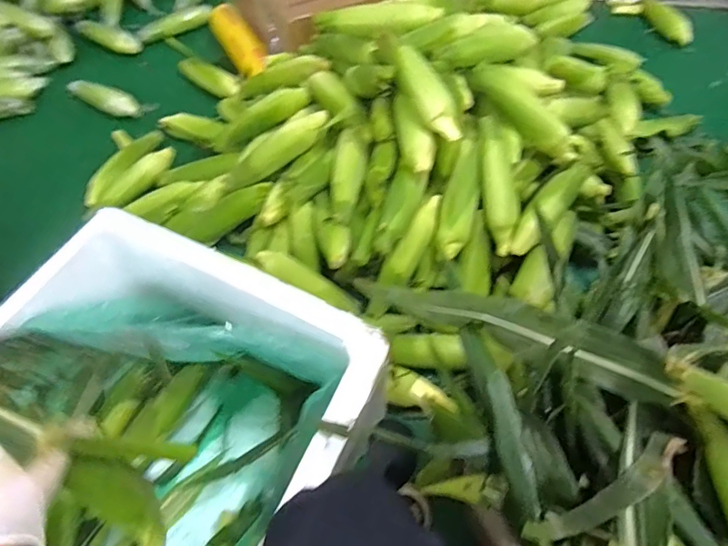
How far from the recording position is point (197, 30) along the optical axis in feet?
4.620

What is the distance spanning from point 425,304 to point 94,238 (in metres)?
0.478

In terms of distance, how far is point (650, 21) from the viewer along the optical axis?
4.249ft

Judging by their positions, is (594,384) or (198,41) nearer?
(594,384)

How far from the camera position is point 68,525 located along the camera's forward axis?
613mm

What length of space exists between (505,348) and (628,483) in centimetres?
13.3

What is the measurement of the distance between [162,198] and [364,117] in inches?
19.46

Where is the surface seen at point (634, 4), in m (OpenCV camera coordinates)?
(0.759, -0.754, 1.309)

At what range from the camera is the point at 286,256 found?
2.846ft

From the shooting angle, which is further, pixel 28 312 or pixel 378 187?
pixel 378 187

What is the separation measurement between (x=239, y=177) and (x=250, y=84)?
0.908ft

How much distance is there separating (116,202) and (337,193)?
52.0 cm

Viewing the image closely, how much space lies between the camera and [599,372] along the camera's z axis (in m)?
0.380

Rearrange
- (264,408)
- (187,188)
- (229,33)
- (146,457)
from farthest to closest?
(229,33) > (187,188) > (264,408) > (146,457)

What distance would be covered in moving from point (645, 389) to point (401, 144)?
1.865 ft

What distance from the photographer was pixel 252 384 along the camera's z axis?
79.2 cm

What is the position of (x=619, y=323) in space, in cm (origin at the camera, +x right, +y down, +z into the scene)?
(23.0, 4.5, 42.0)

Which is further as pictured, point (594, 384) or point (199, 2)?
point (199, 2)

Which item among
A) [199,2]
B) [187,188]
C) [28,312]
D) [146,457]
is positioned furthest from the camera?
[199,2]

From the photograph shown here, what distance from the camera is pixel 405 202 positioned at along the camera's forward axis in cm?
80.1

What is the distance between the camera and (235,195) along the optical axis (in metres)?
0.938

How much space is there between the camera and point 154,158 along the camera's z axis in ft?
3.469

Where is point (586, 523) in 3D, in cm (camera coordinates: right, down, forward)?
(15.9, 17.8, 33.2)
